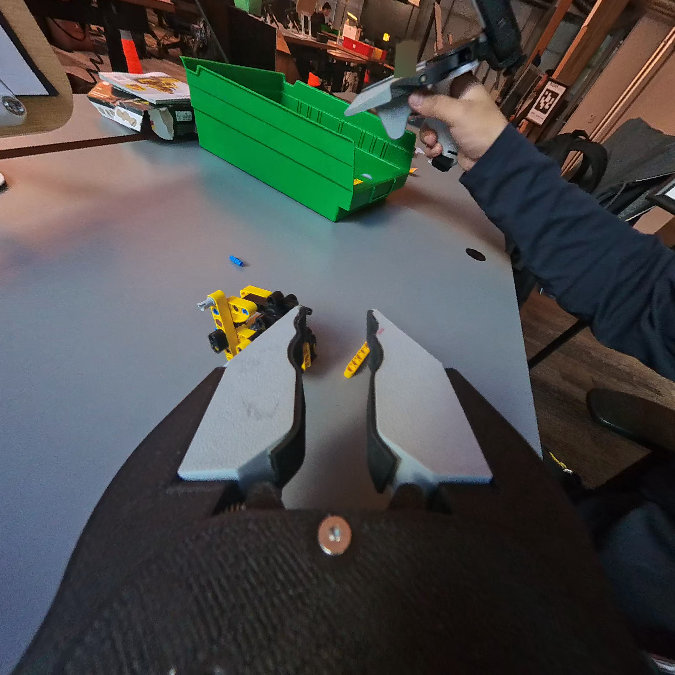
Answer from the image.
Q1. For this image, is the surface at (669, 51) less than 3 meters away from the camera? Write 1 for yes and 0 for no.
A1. 0

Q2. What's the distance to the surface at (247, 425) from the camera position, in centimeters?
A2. It's about 7.4 centimeters away.

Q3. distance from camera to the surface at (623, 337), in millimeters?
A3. The camera is 360 millimeters from the surface at (623, 337).

